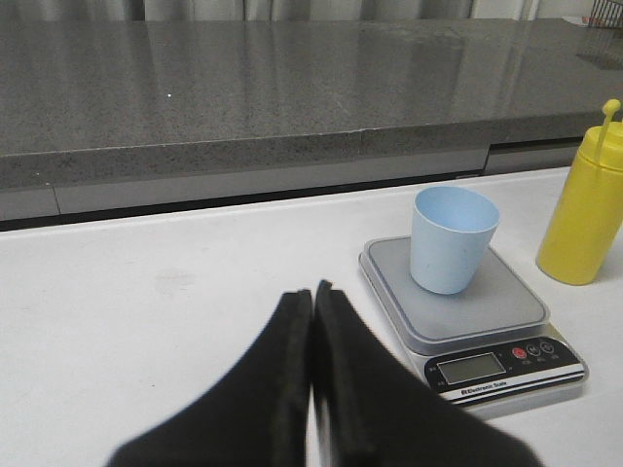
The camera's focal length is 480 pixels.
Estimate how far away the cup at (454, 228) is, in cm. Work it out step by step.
Physical span: about 10.1 cm
Edge pixels: (445, 294), (460, 187)
Span in the image = sqrt((460 - 445)^2 + (294 - 187)^2) = 108 px
Distance = focal length * physical span / span in the image = 480 * 10.1 / 108 = 44.9 cm
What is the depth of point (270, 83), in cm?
74.2
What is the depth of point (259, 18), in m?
1.104
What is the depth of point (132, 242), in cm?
55.0
